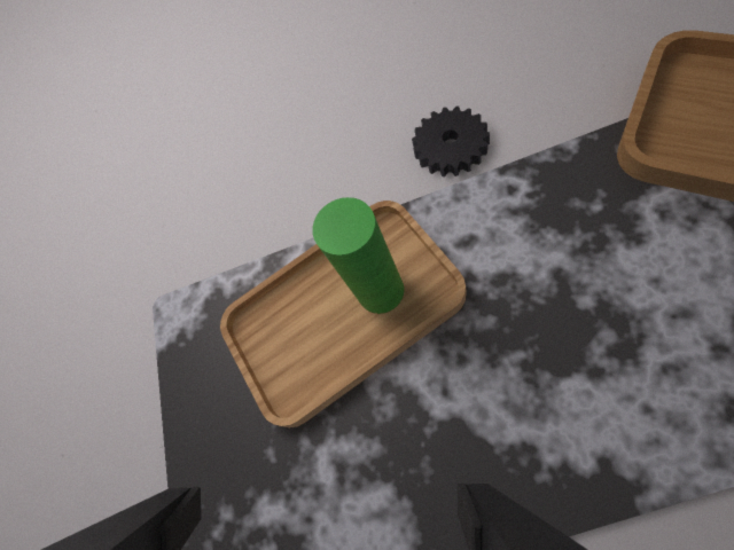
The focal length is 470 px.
- From where this photo was taken, how far away is the surface at (246,524) in cm? Round it. Write numbers in words.
- Twenty-five centimetres.
- From where this photo was taken, how far away is the surface at (568,435) in cm? Round it. Write numbers in words.
- Twenty-three centimetres.
- From where this photo was taken, how far away is the tray at (327,331) in cm? Round it. Write numbers in words.
- Twenty-eight centimetres.
- From where this photo was taken, how far away is the cylinder at (359,253) in cm? Round it. Write numbers in words.
- Twenty-one centimetres.
- From where this photo was taken, how far away is the surface at (405,219) in cm? Round it. Write numbers in words.
- Twenty-nine centimetres.
